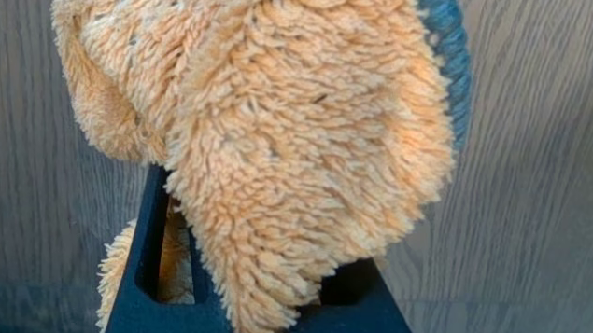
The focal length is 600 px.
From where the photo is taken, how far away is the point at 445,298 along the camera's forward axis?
54.1 centimetres

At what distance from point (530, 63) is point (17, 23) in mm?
358

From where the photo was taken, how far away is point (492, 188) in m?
0.49

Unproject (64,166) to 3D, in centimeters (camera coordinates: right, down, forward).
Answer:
(-17.6, 0.0, 43.6)

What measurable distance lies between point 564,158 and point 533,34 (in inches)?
4.06

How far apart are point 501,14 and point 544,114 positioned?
8.5 cm

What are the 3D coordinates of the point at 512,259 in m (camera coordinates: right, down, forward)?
(0.169, 0.074, 0.529)

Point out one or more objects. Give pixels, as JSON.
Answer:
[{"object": "fluffy orange cloth", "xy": [264, 81]}]

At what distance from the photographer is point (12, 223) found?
45.3 centimetres

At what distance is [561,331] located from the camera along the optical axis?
573 millimetres

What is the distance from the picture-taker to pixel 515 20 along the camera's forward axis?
1.435 ft

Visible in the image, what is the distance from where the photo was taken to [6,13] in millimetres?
375

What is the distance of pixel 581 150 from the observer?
0.49 meters

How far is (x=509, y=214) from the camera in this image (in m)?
0.51
